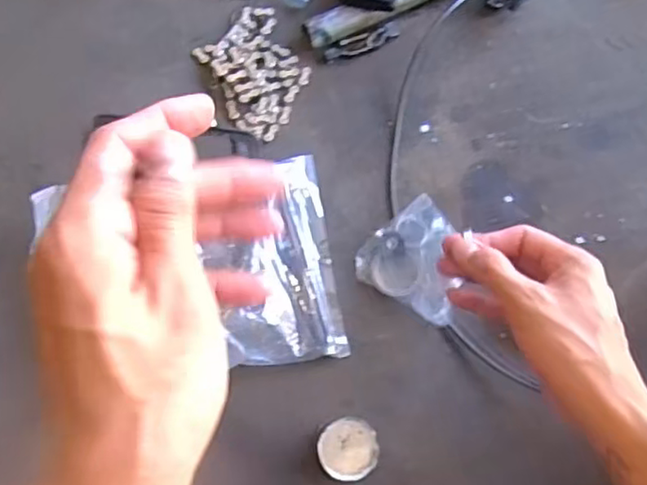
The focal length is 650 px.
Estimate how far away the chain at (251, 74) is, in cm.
70.7
